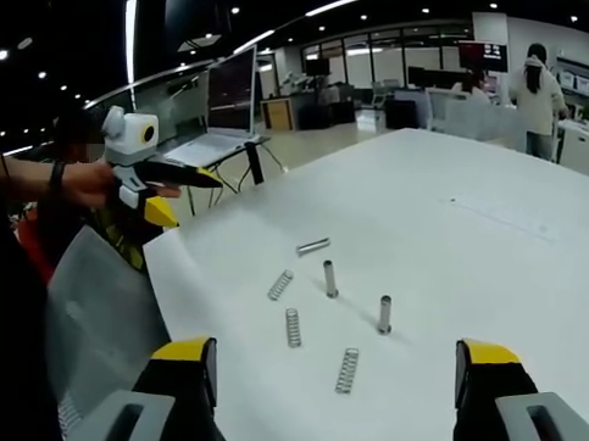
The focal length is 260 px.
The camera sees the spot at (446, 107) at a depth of 1060 mm.
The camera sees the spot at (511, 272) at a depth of 286 mm.
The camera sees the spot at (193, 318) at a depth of 353 mm.
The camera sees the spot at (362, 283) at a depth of 351 mm.
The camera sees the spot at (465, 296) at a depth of 281 mm.
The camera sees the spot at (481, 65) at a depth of 2052 mm.
